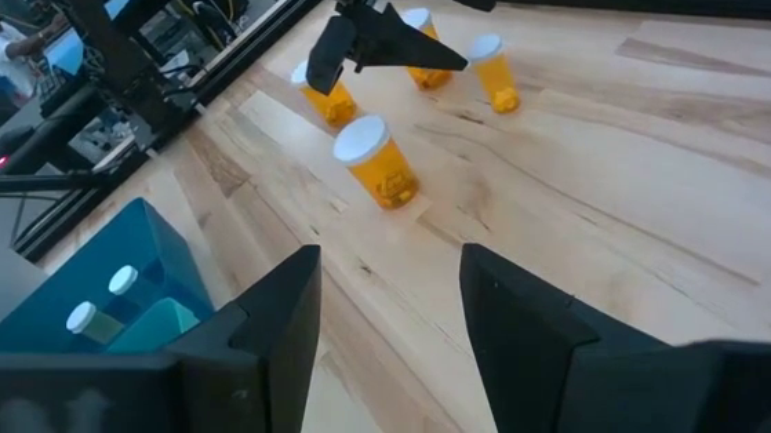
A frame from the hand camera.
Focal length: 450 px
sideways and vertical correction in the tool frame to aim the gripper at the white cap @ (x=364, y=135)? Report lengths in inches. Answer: right by 0.1 inches and down by 1.0 inches
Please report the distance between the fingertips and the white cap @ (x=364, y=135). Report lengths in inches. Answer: 9.2 inches
